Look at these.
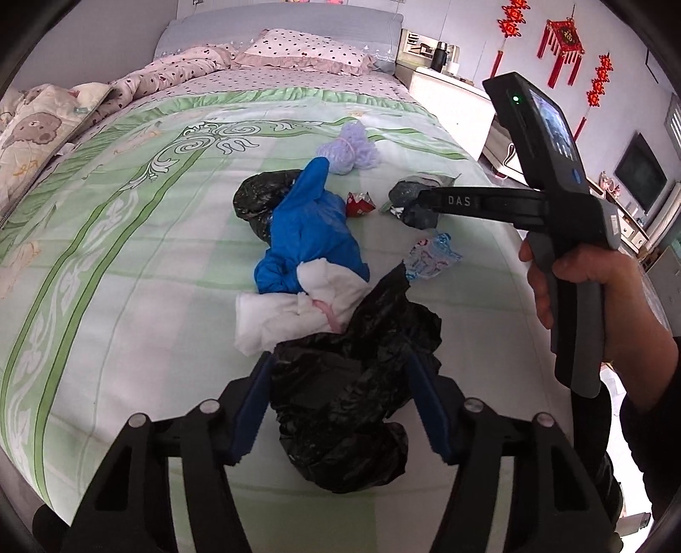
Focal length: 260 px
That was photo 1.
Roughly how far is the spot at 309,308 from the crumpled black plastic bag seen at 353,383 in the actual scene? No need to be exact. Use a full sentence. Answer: The segment joining the spot at 309,308 and the crumpled black plastic bag seen at 353,383 has a length of 2 in.
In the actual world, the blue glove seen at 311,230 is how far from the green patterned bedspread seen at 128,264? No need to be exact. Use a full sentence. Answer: The direct distance between the blue glove seen at 311,230 and the green patterned bedspread seen at 128,264 works out to 7 in.
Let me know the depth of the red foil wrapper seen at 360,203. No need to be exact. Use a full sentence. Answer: The camera is separated from the red foil wrapper seen at 360,203 by 9 in.
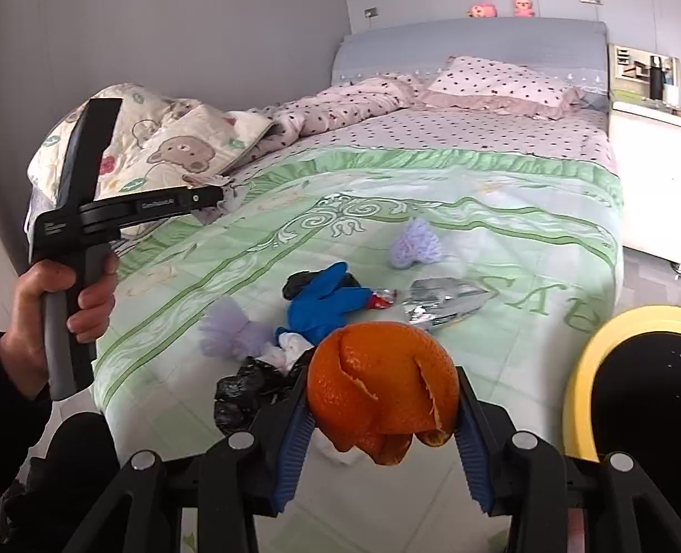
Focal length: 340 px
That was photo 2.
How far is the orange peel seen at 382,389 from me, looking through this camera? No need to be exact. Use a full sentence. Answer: The distance from the camera to the orange peel seen at 382,389 comes out to 4 in.
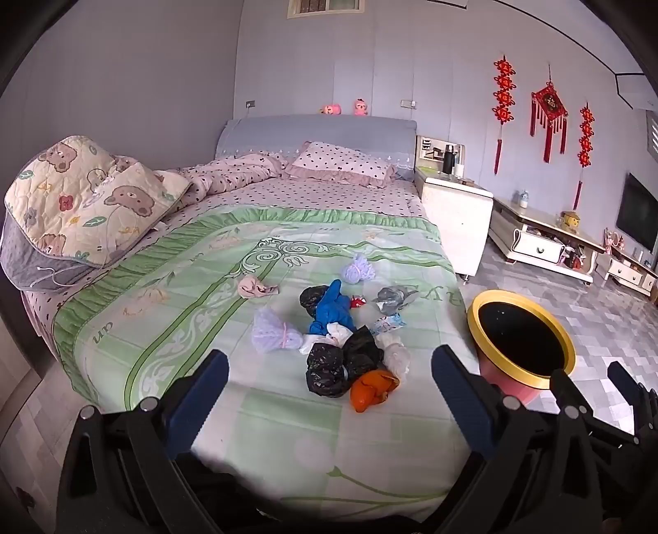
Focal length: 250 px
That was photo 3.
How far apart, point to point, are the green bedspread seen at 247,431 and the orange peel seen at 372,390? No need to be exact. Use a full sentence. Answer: In the real scene, the green bedspread seen at 247,431 and the orange peel seen at 372,390 are separated by 6 in, point to point.
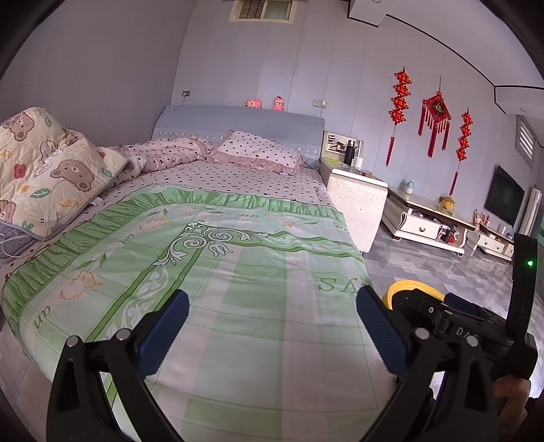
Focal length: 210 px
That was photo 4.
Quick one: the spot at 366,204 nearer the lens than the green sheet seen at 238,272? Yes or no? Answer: No.
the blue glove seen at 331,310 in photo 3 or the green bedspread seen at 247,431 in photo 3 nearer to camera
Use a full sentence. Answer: Comparing how far the blue glove seen at 331,310 in photo 3 and the green bedspread seen at 247,431 in photo 3 are from the camera, the nearer is the green bedspread.
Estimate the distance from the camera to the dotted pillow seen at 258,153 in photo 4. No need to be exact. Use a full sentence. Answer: The dotted pillow seen at 258,153 in photo 4 has a depth from the camera of 68 in.
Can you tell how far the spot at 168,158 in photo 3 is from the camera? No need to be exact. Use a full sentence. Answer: The depth at the spot at 168,158 in photo 3 is 67 in.
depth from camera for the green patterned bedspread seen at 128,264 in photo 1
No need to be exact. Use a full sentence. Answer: In camera coordinates, the green patterned bedspread seen at 128,264 in photo 1 has a depth of 7 in.
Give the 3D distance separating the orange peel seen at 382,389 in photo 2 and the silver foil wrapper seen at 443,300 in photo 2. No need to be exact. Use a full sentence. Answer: The actual distance between the orange peel seen at 382,389 in photo 2 and the silver foil wrapper seen at 443,300 in photo 2 is close to 9 in.
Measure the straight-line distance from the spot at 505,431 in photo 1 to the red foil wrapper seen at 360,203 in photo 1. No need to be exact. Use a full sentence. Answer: The Euclidean distance from the spot at 505,431 in photo 1 to the red foil wrapper seen at 360,203 in photo 1 measures 8 in.
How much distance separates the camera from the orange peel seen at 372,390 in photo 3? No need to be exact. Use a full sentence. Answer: By my estimate, the orange peel seen at 372,390 in photo 3 is 11 in from the camera.
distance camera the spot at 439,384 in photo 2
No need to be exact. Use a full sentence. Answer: By my estimate, the spot at 439,384 in photo 2 is 4 in from the camera.
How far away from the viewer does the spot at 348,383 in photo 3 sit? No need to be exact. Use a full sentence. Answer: The distance from the camera to the spot at 348,383 in photo 3 comes out to 12 in.
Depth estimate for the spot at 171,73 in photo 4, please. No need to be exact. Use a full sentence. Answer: Along the camera's viewing axis, the spot at 171,73 in photo 4 is 77 in out.
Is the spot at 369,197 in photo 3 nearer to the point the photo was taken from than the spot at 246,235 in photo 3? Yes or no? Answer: No.
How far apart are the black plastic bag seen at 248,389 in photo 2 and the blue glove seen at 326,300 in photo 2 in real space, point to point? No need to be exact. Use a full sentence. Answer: The segment joining the black plastic bag seen at 248,389 in photo 2 and the blue glove seen at 326,300 in photo 2 has a length of 5 in.
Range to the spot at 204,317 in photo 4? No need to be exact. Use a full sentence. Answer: By my estimate, the spot at 204,317 in photo 4 is 13 in from the camera.
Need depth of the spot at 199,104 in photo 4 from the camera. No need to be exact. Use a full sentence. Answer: The camera sees the spot at 199,104 in photo 4 at a depth of 88 in.
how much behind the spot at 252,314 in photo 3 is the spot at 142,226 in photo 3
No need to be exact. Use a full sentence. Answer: Behind the spot at 252,314 in photo 3, at a greater camera distance, sits the spot at 142,226 in photo 3, by 12 in.
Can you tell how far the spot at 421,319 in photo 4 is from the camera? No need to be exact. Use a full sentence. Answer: The camera is separated from the spot at 421,319 in photo 4 by 17 in.
